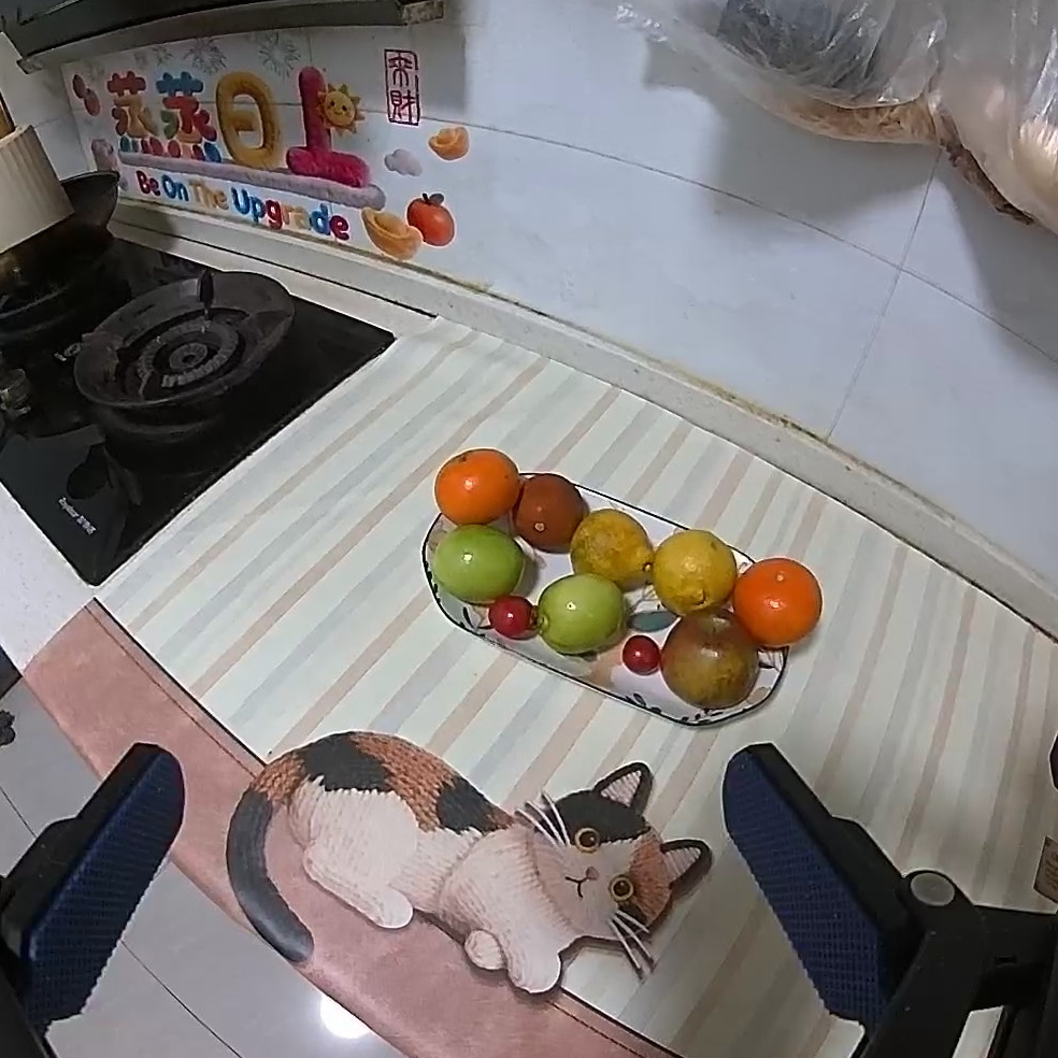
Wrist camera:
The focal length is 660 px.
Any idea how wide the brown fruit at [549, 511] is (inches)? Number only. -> 1.9
